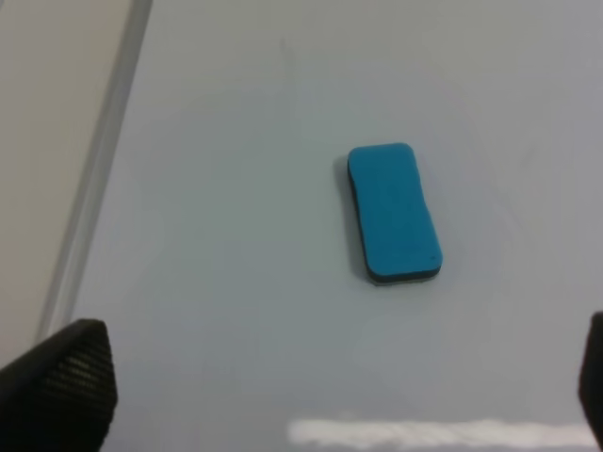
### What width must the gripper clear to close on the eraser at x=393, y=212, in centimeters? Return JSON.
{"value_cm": 4.7}

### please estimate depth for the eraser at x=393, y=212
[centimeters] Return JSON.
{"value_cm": 38.5}

